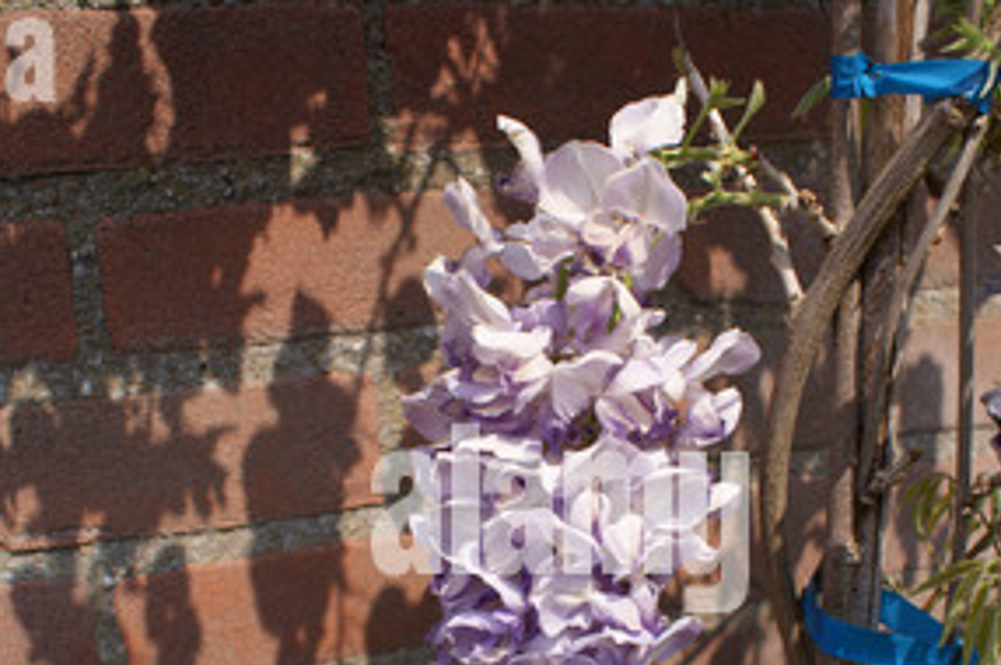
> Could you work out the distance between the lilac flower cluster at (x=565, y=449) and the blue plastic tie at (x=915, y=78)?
about 156 millimeters
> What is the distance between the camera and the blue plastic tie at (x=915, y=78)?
about 566 millimeters
